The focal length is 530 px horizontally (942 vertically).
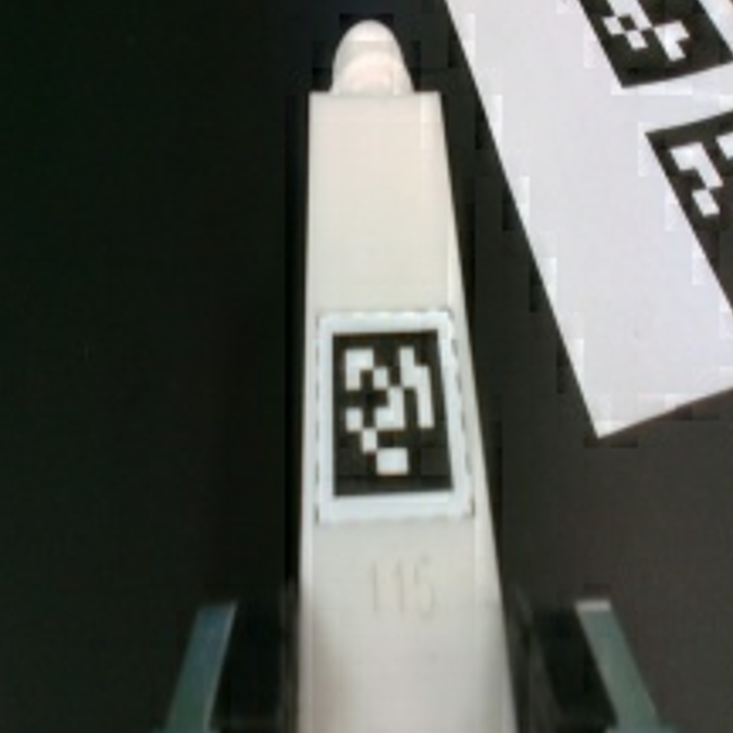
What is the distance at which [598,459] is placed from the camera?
0.130 meters

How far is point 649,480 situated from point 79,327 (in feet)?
0.472

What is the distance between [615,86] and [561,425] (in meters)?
0.091

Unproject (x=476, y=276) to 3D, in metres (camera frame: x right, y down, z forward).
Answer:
(0.031, -0.014, 0.151)

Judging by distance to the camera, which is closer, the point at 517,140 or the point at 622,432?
the point at 622,432

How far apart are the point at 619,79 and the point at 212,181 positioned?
14.0 cm

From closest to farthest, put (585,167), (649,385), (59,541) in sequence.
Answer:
1. (59,541)
2. (649,385)
3. (585,167)

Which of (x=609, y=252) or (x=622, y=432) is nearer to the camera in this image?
(x=622, y=432)

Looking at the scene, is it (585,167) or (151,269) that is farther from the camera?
(585,167)

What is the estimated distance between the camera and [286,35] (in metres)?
0.189

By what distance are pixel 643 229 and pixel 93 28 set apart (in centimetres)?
18.3

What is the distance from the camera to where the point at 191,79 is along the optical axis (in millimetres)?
176

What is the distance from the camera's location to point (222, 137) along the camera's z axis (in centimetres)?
16.7

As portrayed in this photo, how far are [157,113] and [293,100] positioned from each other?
42mm

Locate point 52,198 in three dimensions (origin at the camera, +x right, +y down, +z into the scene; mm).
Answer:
(-90, -27, 156)

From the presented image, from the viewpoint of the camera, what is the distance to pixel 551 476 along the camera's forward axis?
128 millimetres

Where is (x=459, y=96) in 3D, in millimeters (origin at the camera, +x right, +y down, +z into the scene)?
(32, -51, 181)

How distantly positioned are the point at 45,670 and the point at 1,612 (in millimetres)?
13

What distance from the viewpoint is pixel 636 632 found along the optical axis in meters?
0.115

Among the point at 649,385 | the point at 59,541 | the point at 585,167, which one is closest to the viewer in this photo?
the point at 59,541

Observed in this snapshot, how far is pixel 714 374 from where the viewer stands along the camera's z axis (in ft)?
0.461

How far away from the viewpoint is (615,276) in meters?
0.152

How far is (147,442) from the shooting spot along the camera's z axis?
0.414 feet
